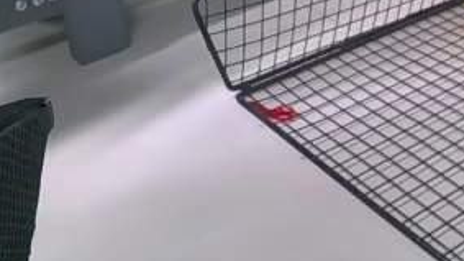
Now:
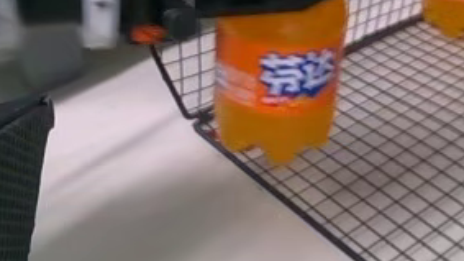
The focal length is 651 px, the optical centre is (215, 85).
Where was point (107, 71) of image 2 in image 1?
[153, 44]
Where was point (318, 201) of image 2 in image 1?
[360, 171]
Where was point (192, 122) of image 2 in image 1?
[235, 93]
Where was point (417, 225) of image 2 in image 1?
[460, 197]
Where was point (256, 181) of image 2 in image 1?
[298, 150]
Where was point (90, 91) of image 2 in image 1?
[135, 62]
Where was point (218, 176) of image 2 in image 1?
[261, 145]
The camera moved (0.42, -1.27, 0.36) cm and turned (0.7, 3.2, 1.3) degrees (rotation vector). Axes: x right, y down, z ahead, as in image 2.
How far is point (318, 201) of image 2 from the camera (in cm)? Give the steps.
In image 1: (360, 171)
Lens distortion: small
With the camera's turn undone = (360, 171) rotated by (-0.7, -3.2, -1.3) degrees = (324, 175)
Disparity in y = 175 - 201 = -26 px
Pixels from centre = 175 - 85 = 90 px
Depth = (focal length × move down - pixels from centre × move ahead) / disparity = (651 × (-1.27) - 90 × 0.36) / (-26) = (-826.77 - 32.4) / (-26) = -859.17 / (-26) = 33.0 cm
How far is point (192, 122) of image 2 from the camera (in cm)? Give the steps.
In image 1: (235, 93)
Lens distortion: small
With the camera's turn undone = (235, 93) rotated by (-0.7, -3.2, -1.3) degrees = (199, 101)
Disparity in y = 101 - 122 = -21 px
Pixels from centre = 101 - 85 = 16 px
Depth = (focal length × move down - pixels from centre × move ahead) / disparity = (651 × (-1.27) - 16 × 0.36) / (-21) = (-826.77 - 5.76) / (-21) = -832.53 / (-21) = 39.6 cm
